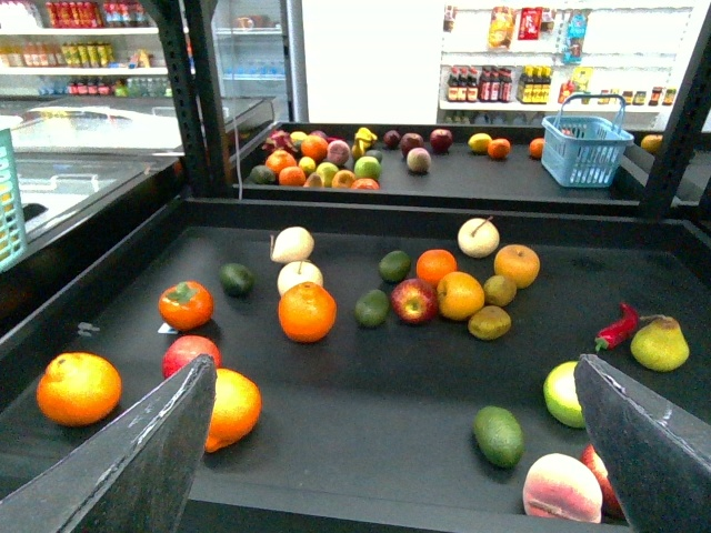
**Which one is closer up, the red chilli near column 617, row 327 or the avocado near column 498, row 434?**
The avocado

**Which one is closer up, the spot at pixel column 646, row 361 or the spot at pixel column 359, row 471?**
The spot at pixel column 359, row 471

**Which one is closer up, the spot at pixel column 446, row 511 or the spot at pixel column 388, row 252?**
The spot at pixel column 446, row 511

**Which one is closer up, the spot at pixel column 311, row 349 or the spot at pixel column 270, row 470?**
The spot at pixel column 270, row 470

